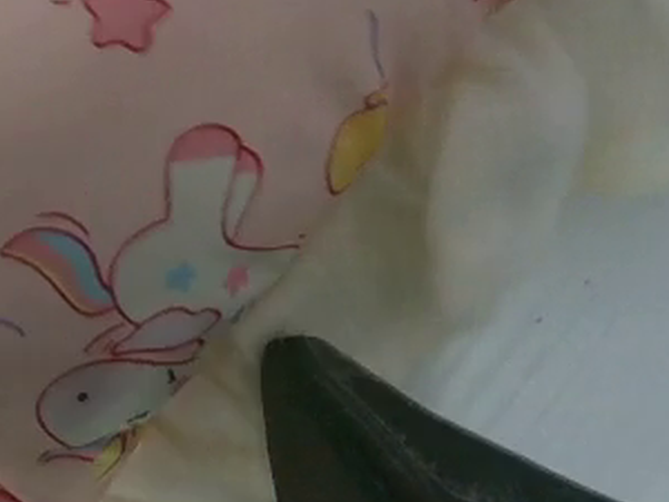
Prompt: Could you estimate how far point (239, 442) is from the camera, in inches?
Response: 6.1

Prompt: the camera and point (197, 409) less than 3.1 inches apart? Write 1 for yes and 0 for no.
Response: 0

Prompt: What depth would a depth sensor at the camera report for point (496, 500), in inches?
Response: 3.5

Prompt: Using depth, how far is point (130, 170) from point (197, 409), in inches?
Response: 1.9

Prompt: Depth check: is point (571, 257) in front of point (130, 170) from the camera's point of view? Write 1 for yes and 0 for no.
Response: 0

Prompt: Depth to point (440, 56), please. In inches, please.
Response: 5.2

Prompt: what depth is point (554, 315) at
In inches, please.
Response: 6.9

